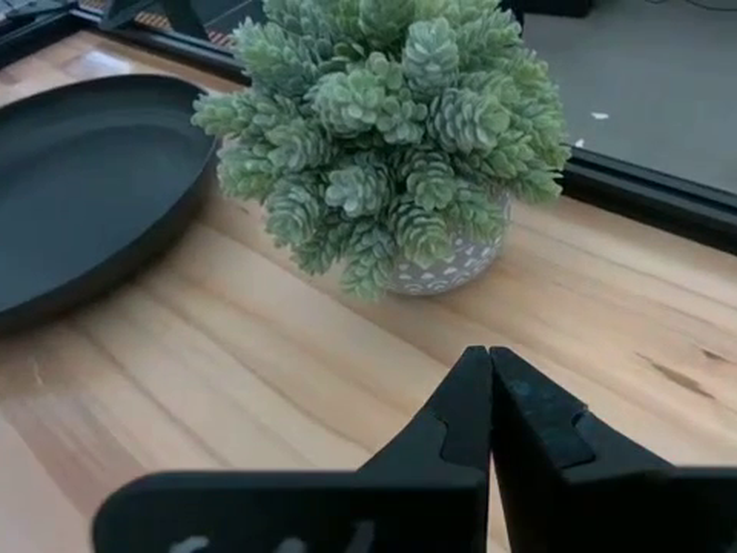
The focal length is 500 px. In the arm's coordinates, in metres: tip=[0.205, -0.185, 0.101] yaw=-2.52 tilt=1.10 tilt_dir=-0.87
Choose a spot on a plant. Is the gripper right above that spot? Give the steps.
Plant: pixel (392, 125)
Spot straight below the gripper: (511, 522)
Error right in the image ≈ -0.029 m
Error up in the image ≈ 0.093 m
Image right, in the arm's axes = (cos(yaw), sin(yaw)) = (cos(-2.52), sin(-2.52)) = (-0.813, -0.582)
Image up, in the arm's axes = (-sin(yaw), cos(yaw)) = (0.582, -0.813)
Move = error right × image right + error up × image up = -0.029 × (-0.813, -0.582) + 0.093 × (0.582, -0.813) = (0.078, -0.059) m
New position = tip + move = (0.205, -0.185) + (0.078, -0.059) = (0.283, -0.244) m
Distance to move = √(0.078² + (-0.059)²) = 0.098 m
Lined up (within 0.02 m)? 0.098 ≥ 0.02, so no
